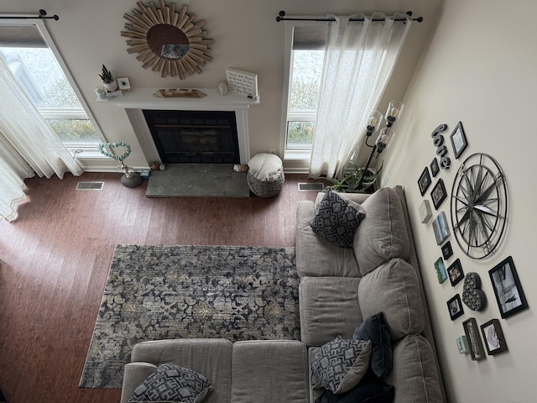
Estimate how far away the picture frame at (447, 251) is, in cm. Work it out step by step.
Opposite edges: (444, 243), (448, 258)
True size ~ 10.9 cm
Apparent size = sqrt((448 - 444)**2 + (258 - 243)**2) = 16 px
Focal length ~ 340 px
Distance from the camera = focal length * true size / apparent size = 340 * 10.9 / 16 = 231.6 cm
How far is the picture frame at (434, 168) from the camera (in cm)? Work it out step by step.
Opposite edges: (432, 160), (436, 175)
True size ~ 12.2 cm
Apparent size = sqrt((436 - 432)**2 + (175 - 160)**2) = 16 px
Distance from the camera = focal length * true size / apparent size = 340 * 12.2 / 16 = 259.2 cm
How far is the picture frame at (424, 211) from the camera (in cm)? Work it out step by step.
Opposite edges: (422, 200), (427, 222)
True size ~ 16.9 cm
Apparent size = sqrt((427 - 422)**2 + (222 - 200)**2) = 23 px
Distance from the camera = focal length * true size / apparent size = 340 * 16.9 / 23 = 249.8 cm
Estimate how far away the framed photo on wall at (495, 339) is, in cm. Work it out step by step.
Opposite edges: (489, 320), (499, 354)
True size ~ 18.8 cm
Apparent size = sqrt((499 - 489)**2 + (354 - 320)**2) = 35 px
Distance from the camera = focal length * true size / apparent size = 340 * 18.8 / 35 = 182.6 cm
